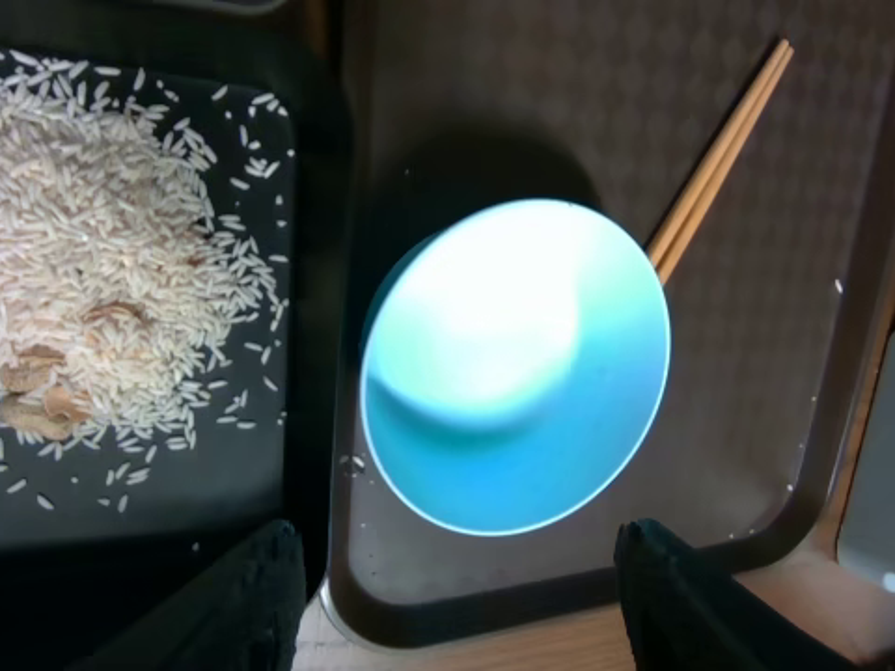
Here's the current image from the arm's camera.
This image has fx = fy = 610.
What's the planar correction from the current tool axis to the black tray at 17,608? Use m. left 0.142 m and down 0.093 m
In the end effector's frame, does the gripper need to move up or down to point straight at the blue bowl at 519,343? down
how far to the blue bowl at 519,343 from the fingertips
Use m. 0.163 m
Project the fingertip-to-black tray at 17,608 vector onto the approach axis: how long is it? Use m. 0.065 m
